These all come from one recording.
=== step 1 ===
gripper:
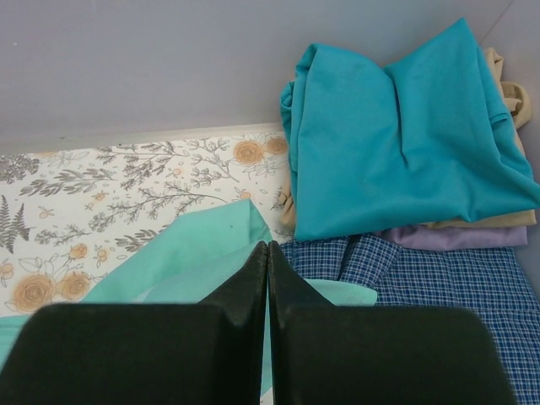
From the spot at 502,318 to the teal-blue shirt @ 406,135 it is 0.219 meters.
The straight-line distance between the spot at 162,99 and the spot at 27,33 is 0.141 meters.
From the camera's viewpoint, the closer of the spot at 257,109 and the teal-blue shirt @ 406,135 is the teal-blue shirt @ 406,135.
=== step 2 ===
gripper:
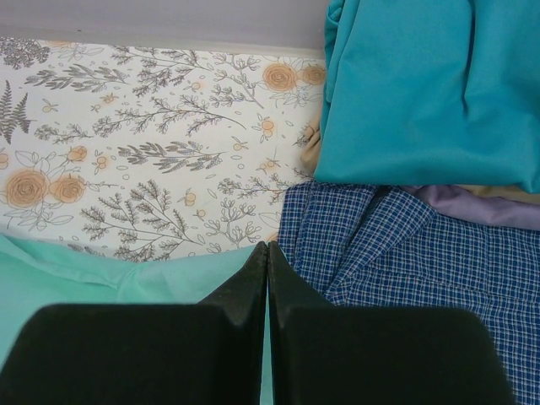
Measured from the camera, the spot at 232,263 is 0.294 meters away.
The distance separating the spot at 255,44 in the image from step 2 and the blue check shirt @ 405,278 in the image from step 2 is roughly 0.309 meters.
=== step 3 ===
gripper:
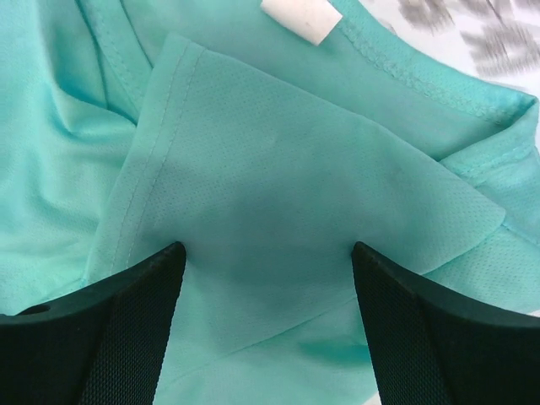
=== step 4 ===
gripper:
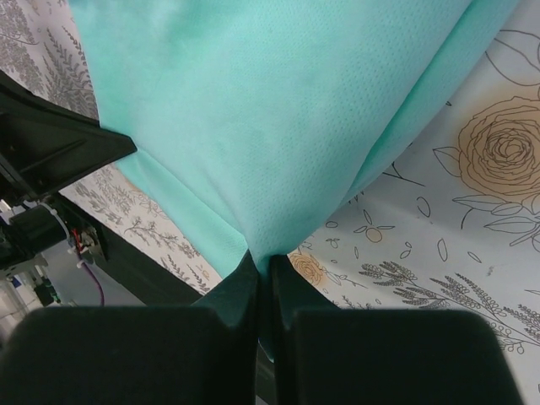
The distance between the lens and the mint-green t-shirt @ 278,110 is 0.145 meters.
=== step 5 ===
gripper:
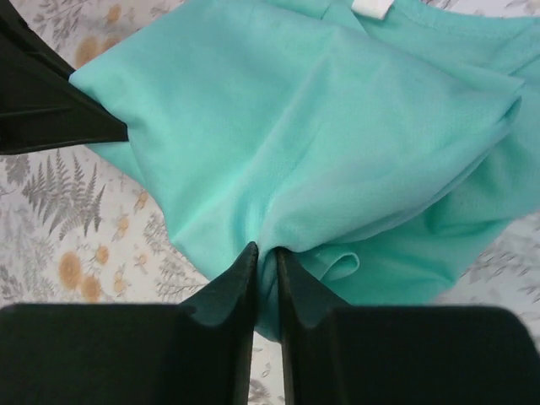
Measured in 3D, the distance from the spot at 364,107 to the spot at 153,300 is 0.242 meters.
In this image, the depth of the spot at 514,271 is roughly 0.178 meters.
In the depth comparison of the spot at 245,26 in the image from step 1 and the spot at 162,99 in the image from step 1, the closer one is the spot at 245,26 in the image from step 1.
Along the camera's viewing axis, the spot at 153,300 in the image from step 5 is 0.298 meters out.
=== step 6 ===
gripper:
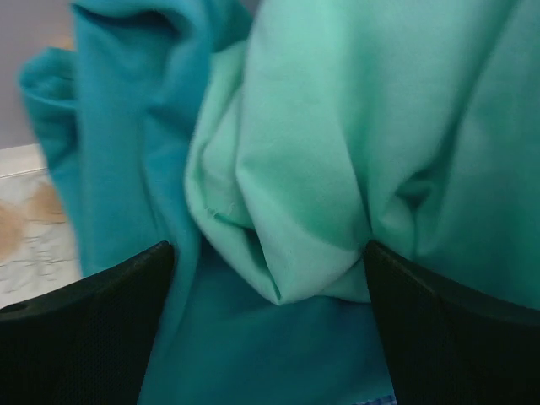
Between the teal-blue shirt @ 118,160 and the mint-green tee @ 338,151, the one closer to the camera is the mint-green tee.
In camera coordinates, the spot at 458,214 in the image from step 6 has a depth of 0.112 meters.
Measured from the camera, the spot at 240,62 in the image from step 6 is 0.130 meters away.
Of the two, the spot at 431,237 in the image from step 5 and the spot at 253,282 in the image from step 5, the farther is the spot at 431,237 in the image from step 5.
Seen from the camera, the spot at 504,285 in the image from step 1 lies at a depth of 0.360 meters.
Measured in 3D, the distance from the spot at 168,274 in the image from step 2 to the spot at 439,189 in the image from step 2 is 0.258 meters.
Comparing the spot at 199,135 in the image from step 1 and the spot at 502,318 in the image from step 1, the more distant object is the spot at 199,135 in the image from step 1.
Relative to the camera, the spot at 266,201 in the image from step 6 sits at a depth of 0.120 meters.
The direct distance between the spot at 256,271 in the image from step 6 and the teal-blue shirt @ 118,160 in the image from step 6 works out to 0.076 meters.
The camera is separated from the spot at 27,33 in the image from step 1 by 0.310 meters.
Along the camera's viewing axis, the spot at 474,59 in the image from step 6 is 0.104 meters out.
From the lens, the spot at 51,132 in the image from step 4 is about 0.235 meters away.
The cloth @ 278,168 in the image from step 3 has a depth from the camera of 0.137 meters.
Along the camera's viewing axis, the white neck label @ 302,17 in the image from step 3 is 0.121 meters out.
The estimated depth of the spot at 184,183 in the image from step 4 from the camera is 0.207 meters.
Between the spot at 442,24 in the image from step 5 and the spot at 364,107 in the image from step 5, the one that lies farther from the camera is the spot at 442,24 in the image from step 5.
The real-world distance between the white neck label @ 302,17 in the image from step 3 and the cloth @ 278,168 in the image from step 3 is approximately 0.057 meters.
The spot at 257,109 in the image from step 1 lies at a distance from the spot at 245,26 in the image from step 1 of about 0.124 meters.
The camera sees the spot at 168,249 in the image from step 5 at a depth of 0.293 meters.
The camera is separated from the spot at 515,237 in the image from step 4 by 0.139 meters.
